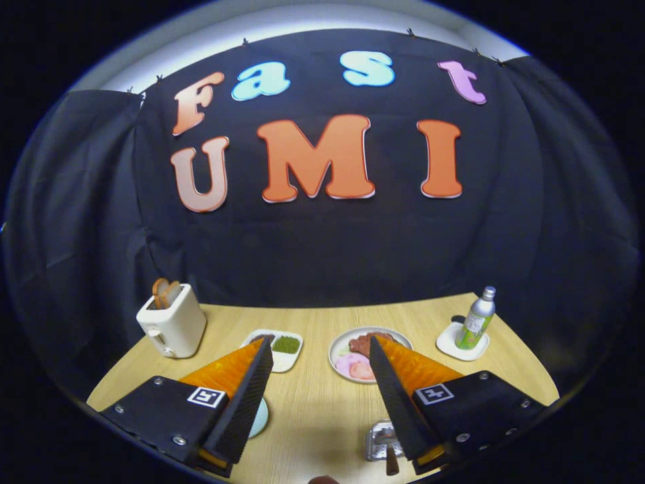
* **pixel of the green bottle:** <476, 319>
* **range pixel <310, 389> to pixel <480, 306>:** 432 millimetres
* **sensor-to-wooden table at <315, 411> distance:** 309 millimetres
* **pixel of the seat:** Not in view
